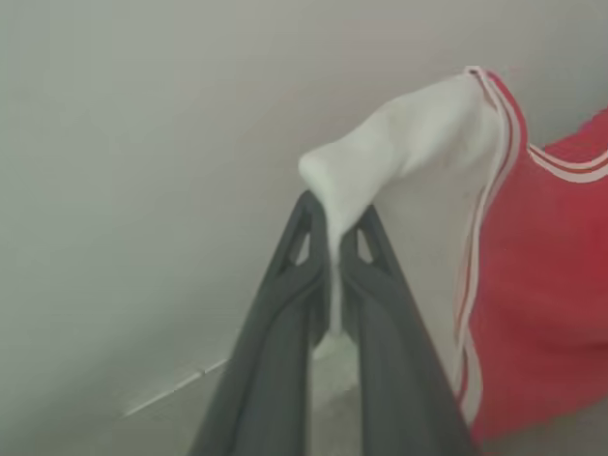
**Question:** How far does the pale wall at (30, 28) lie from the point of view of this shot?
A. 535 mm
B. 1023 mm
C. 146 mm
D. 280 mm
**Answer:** D

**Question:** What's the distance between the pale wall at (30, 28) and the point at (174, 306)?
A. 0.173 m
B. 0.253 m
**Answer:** B

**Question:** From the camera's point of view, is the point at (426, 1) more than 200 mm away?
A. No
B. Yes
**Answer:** B

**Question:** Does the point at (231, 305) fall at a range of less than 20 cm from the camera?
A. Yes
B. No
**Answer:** B

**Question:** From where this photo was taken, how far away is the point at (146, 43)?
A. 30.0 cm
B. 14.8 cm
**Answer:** A

